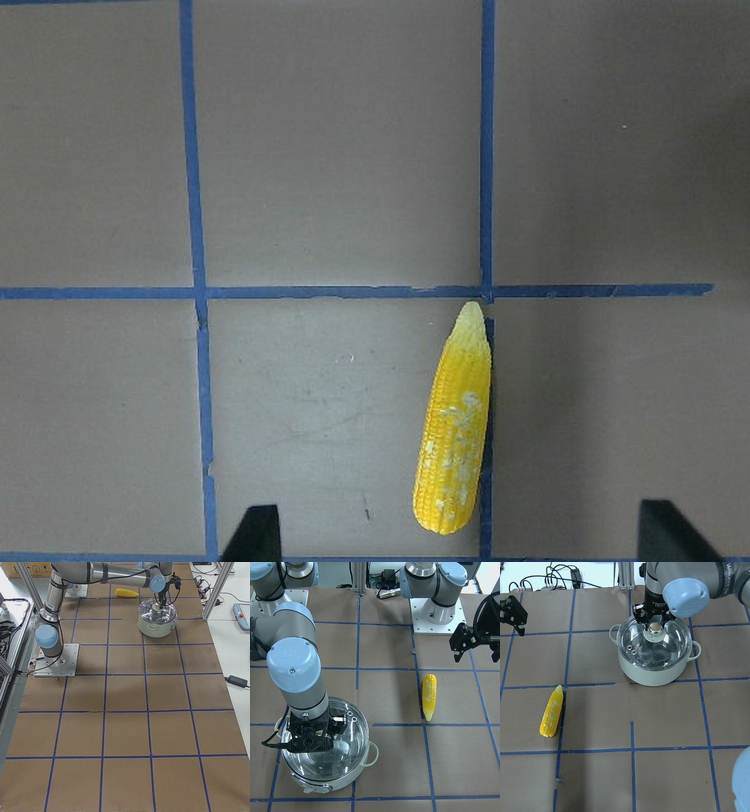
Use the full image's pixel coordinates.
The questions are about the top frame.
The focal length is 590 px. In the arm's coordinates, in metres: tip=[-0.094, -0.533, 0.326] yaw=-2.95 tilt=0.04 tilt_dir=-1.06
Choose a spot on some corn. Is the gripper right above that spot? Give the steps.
Corn: pixel (457, 431)
Spot straight below the gripper: (432, 345)
Gap right in the picture ~ 0.017 m
Gap up in the picture ~ -0.060 m
Picture right, in the arm's axes = (cos(yaw), sin(yaw)) = (cos(-2.95), sin(-2.95)) = (-0.982, -0.190)
Picture up, in the arm's axes = (-sin(yaw), cos(yaw)) = (0.190, -0.982)
Move = gap right * picture right + gap up * picture up = 0.017 * (-0.982, -0.190) + (-0.060) * (0.190, -0.982) = (-0.028, 0.056) m
Goal = tip + move = (-0.094, -0.533) + (-0.028, 0.056) = (-0.122, -0.477) m
Length of the move = sqrt((-0.028)**2 + 0.056**2) = 0.063 m
Lined up (within 0.02 m)? 0.063 >= 0.02, so no
